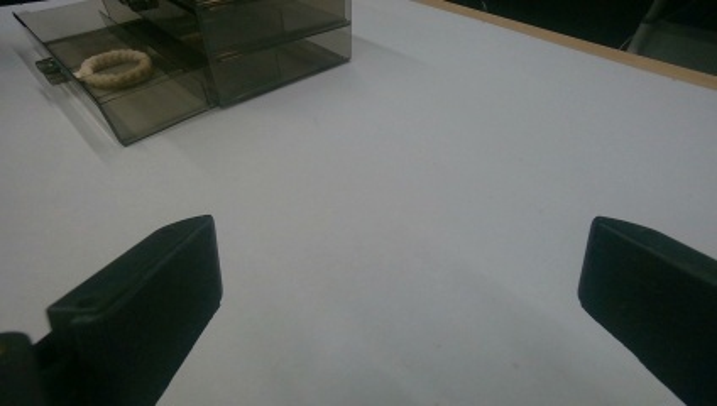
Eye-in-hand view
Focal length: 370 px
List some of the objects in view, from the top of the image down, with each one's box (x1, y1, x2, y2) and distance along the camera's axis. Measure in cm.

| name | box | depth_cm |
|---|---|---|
| transparent gray drawer box | [15, 0, 352, 145] | 24.8 |
| beige ring | [74, 49, 152, 90] | 30.0 |

